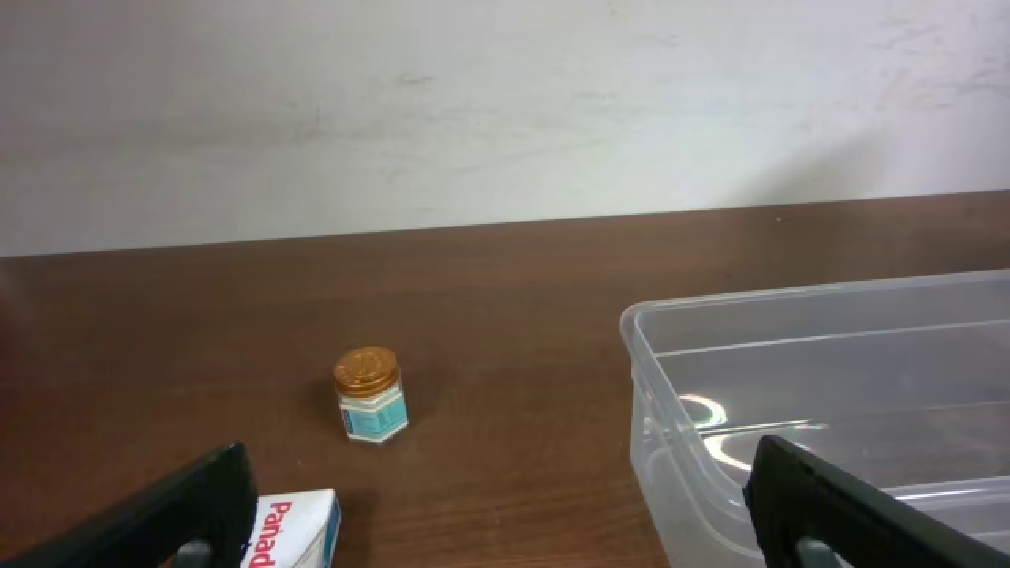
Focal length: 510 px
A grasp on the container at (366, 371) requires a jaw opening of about 0.04 m.
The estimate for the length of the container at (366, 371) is 0.06 m.
